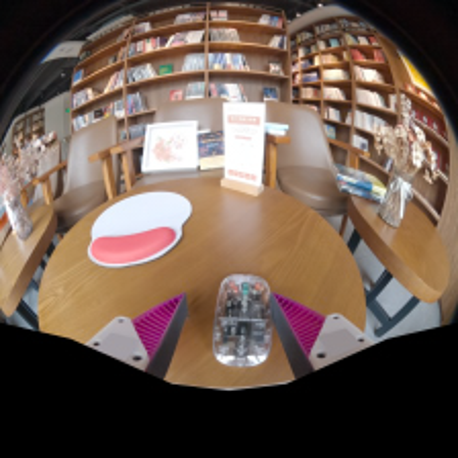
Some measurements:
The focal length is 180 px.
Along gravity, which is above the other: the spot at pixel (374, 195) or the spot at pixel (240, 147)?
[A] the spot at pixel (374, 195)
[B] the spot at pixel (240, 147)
B
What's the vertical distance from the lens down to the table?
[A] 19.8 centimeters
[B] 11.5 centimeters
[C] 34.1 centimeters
A
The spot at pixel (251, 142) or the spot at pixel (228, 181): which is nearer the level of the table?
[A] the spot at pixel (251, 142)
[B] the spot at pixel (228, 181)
B
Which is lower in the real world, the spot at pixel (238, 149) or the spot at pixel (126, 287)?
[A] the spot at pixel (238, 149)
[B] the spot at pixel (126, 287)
B
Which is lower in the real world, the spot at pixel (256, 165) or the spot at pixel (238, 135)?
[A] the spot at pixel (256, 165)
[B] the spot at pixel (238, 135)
A
